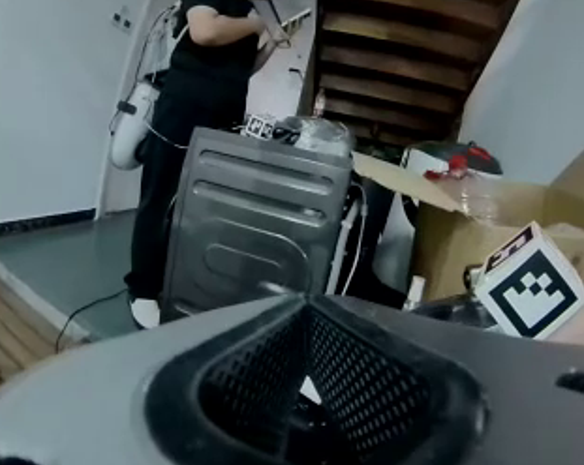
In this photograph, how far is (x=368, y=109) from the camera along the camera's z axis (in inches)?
93.46

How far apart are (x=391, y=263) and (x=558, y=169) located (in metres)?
0.979

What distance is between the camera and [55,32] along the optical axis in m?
1.098

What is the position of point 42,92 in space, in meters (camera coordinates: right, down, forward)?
(-1.491, -0.716, 1.217)

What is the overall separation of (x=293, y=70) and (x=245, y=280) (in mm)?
4117

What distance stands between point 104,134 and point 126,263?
1.034 meters

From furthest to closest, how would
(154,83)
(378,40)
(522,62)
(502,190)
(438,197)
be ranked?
(378,40), (522,62), (154,83), (502,190), (438,197)

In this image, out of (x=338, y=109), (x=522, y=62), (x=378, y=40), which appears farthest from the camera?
(x=338, y=109)

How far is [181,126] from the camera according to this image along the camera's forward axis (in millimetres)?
987

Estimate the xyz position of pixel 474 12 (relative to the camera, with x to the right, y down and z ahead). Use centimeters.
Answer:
(118.3, -133.6, 123.1)

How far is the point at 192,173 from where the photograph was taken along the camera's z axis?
2.702 feet

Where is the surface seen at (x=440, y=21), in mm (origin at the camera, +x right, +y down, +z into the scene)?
(1007, -1356, 1388)

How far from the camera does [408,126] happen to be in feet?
7.723

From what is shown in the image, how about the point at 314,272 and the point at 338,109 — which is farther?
the point at 338,109

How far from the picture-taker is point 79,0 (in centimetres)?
111.6

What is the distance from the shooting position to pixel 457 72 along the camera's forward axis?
173.2 centimetres

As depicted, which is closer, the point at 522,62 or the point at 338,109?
the point at 522,62

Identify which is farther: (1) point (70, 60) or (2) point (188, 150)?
(1) point (70, 60)

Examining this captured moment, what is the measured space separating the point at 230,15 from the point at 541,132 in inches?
65.06

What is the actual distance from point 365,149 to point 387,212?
0.812 m

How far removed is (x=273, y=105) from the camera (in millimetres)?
4149

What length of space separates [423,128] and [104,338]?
2719mm

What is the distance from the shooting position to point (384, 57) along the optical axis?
5.924ft
